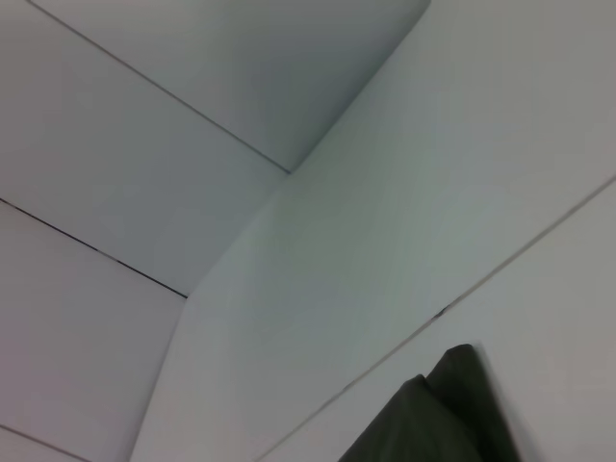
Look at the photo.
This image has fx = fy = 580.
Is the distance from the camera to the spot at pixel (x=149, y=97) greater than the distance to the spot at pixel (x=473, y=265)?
yes
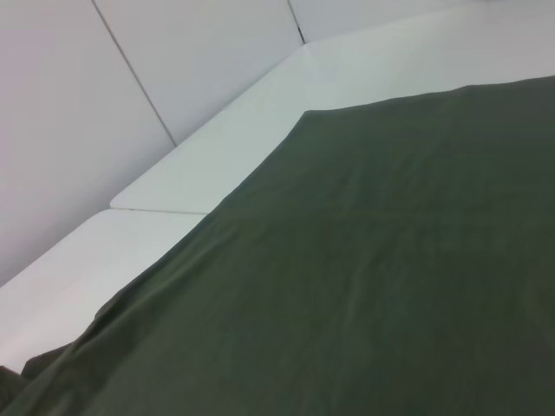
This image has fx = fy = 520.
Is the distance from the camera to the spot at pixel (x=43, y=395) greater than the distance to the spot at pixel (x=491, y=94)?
no
